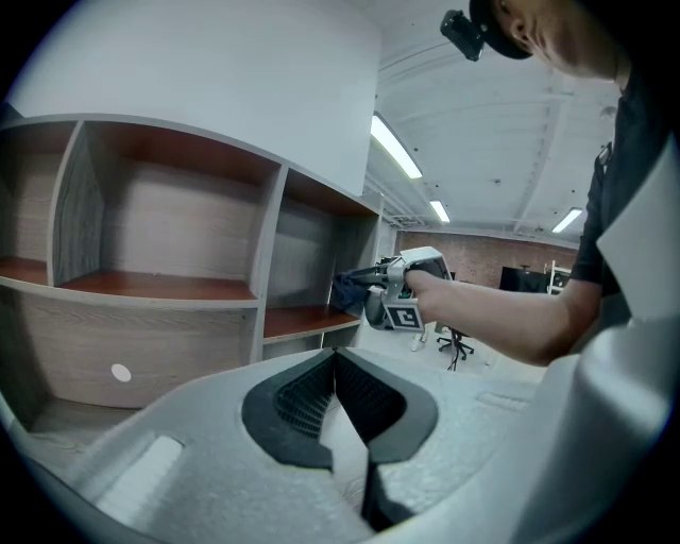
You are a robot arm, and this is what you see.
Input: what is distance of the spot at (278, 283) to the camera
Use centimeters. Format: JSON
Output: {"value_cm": 37.9}
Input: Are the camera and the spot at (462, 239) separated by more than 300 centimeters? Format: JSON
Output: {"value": true}
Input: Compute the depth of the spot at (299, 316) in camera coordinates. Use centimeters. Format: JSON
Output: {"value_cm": 35.0}
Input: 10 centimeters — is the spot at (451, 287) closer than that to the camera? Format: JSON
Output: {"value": false}
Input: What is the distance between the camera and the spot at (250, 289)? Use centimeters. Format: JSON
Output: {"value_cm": 25.6}
